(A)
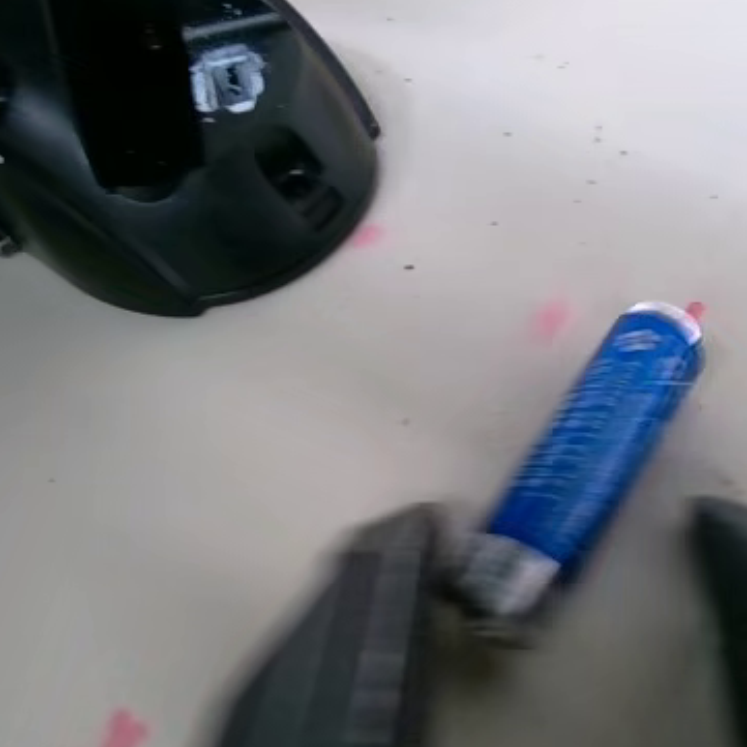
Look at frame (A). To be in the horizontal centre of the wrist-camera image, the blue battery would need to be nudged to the left.
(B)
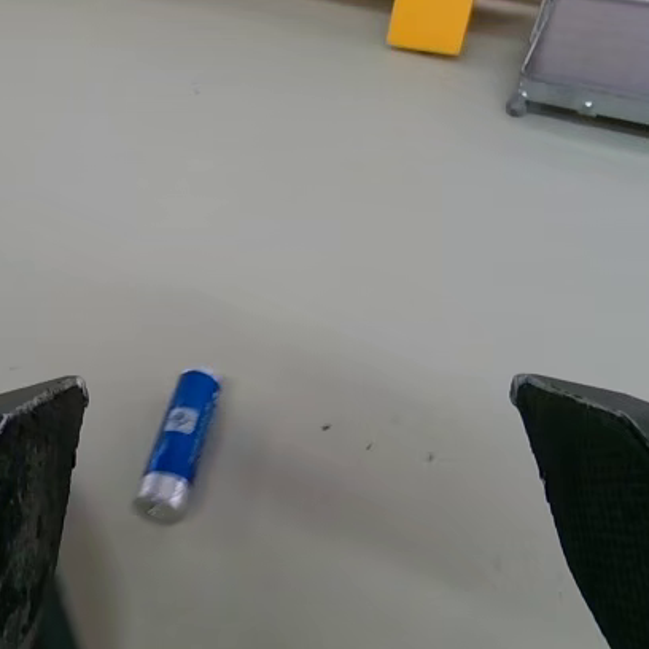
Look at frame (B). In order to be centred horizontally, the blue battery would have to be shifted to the right.
